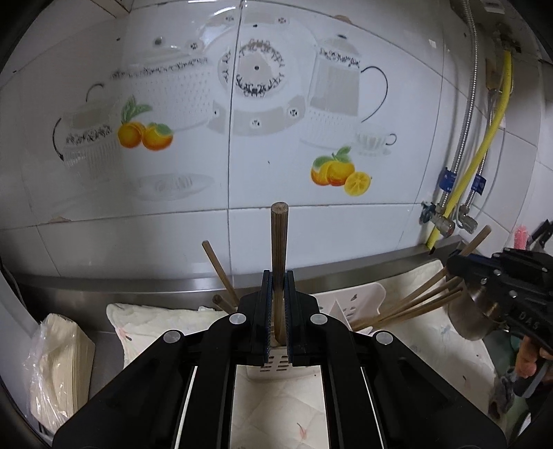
I want to know how far the quilted cloth at 149,321 is from the camera. [centimeters] Use a full sentence. In this image, the depth of the quilted cloth at 149,321 is roughly 24.4 centimetres.
I want to know how far the holder at 349,303 is from the camera. [centimeters] Use a full sentence. In this image, the depth of the holder at 349,303 is roughly 28.0 centimetres.
I want to know how far the spot at 295,385 is from the camera. [centimeters] Use a full sentence. In this image, the depth of the spot at 295,385 is roughly 25.8 centimetres.
I want to know how far the spot at 311,212 is from the camera. [centimeters] Use a full sentence. In this image, the depth of the spot at 311,212 is roughly 28.8 centimetres.
I want to know how far the spot at 193,164 is from the camera. [centimeters] Use a full sentence. In this image, the depth of the spot at 193,164 is roughly 21.1 centimetres.
I want to know how far the spot at 365,162 is from the camera. [centimeters] Use a full sentence. In this image, the depth of the spot at 365,162 is roughly 26.8 centimetres.
